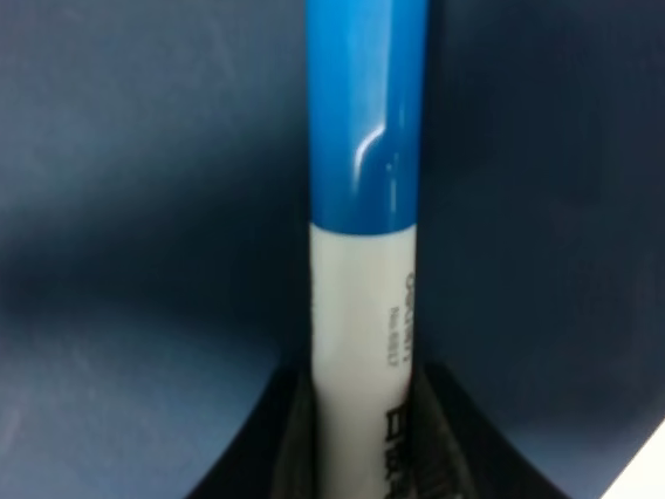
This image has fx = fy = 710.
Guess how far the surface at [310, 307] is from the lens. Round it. 12 centimetres
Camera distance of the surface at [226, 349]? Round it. 12 centimetres
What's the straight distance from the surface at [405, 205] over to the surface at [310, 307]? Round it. 3 centimetres
